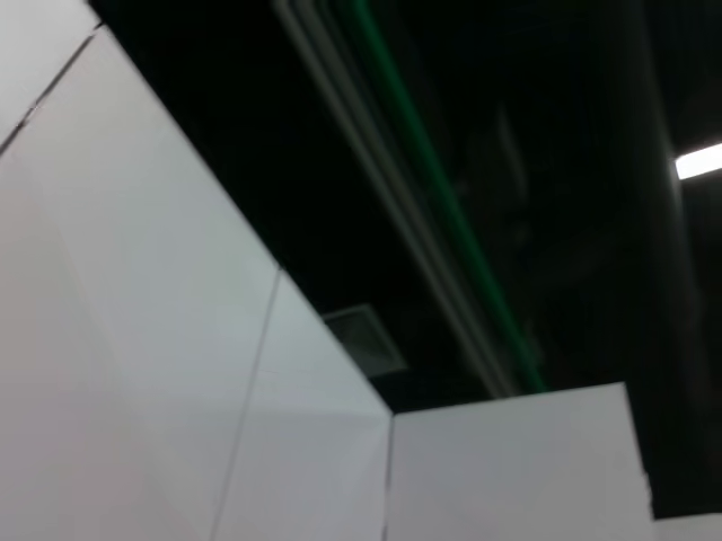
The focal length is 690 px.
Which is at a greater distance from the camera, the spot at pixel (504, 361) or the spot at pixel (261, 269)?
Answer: The spot at pixel (504, 361)
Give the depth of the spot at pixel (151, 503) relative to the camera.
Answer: Approx. 0.648 m
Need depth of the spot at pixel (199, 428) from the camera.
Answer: Approx. 0.741 m
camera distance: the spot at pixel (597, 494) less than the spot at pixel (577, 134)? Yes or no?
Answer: Yes
